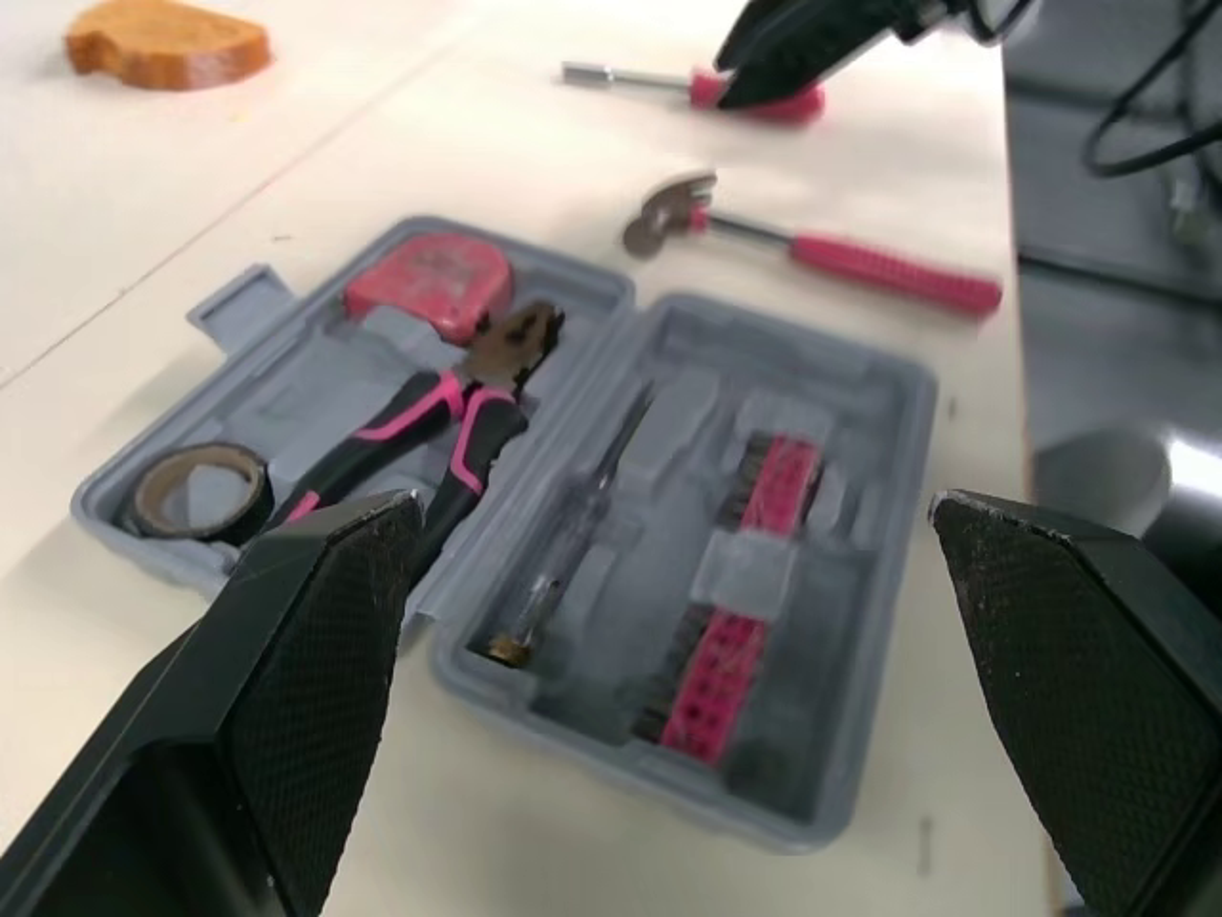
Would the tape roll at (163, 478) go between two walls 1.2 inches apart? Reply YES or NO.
NO
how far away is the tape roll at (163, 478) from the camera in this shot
10.0 inches
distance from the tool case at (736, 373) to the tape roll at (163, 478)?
8.3 inches
